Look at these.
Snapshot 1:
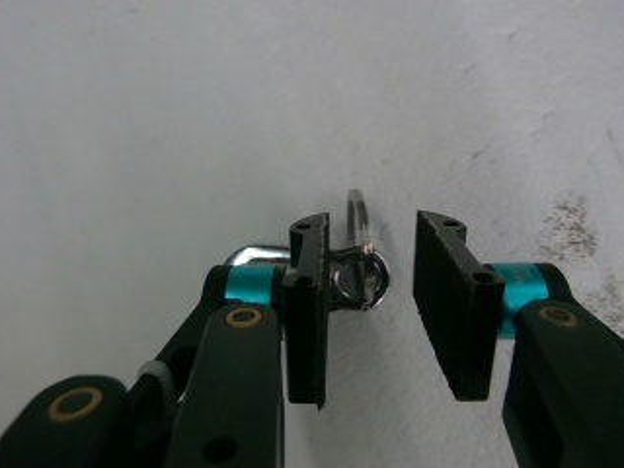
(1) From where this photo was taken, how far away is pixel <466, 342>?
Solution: Roughly 0.072 metres.
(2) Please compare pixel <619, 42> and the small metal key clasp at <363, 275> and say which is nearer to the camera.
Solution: It's the small metal key clasp at <363, 275>.
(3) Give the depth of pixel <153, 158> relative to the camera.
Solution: It's about 0.132 metres away.
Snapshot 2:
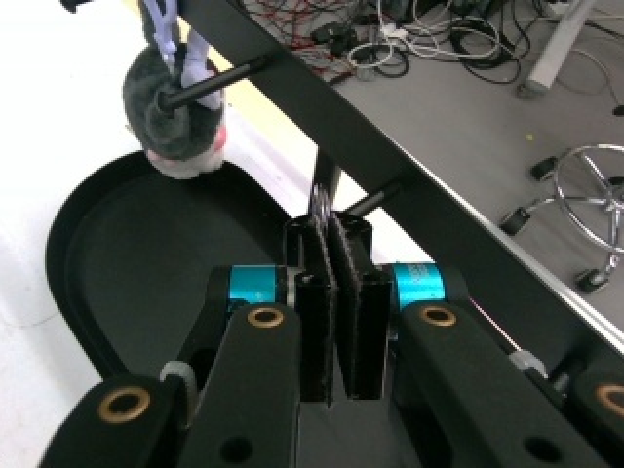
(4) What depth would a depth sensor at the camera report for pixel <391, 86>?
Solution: The depth is 1.329 metres.
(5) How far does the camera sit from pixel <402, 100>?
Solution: That's 1.311 metres.
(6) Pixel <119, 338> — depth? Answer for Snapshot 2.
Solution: Its depth is about 0.273 metres.
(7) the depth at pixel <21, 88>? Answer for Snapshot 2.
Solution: Estimated at 0.356 metres.
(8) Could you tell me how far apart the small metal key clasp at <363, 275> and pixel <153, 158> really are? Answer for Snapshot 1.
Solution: I'd say 0.077 metres.
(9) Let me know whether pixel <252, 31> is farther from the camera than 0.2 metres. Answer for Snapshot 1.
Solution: No.
